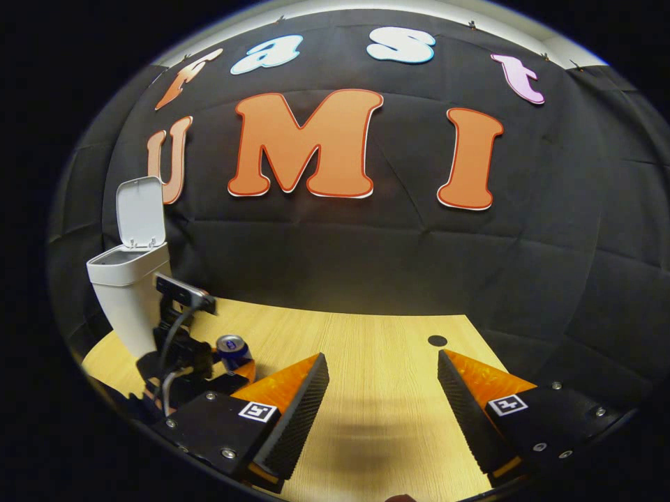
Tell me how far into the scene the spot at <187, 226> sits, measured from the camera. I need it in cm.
Around 58.1 centimetres.

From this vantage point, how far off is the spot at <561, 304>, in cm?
Around 48.2 centimetres.

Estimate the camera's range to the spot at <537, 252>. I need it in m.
Around 0.461 metres.

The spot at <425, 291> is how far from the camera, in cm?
Around 56.8 centimetres.

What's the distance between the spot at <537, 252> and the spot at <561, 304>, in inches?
Around 11.6 inches.

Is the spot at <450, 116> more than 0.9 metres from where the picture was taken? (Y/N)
N.

